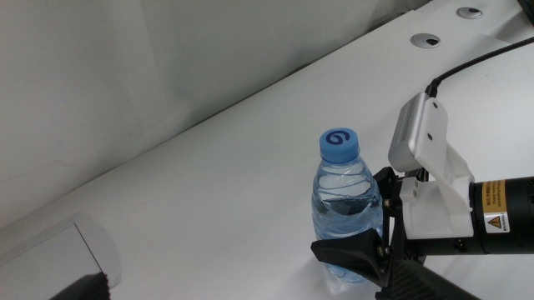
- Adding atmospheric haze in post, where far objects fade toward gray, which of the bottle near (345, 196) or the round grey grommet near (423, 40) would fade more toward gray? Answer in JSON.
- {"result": "the round grey grommet"}
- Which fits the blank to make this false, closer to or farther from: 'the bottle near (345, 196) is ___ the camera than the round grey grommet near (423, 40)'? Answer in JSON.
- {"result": "farther from"}
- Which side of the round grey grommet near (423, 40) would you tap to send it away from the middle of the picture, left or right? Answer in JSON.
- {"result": "left"}
